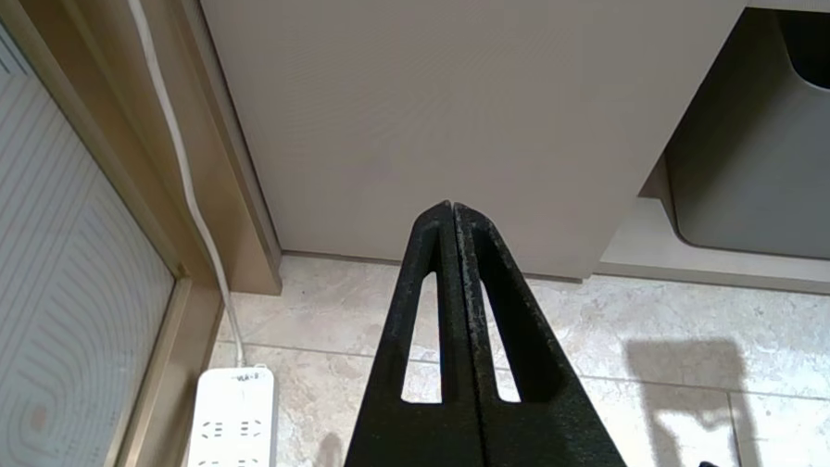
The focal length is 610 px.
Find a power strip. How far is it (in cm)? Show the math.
Pixel: (233, 430)
Opposite edges: (187, 457), (273, 462)
Apparent size = sqrt((273 - 187)^2 + (462 - 457)^2) = 86 px
Physical size ≈ 9.6 cm
Distance = focal length * physical size / apparent size = 610 * 9.6 / 86 = 68.1 cm
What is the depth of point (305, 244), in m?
0.794
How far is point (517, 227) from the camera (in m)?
0.709
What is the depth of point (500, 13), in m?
0.455
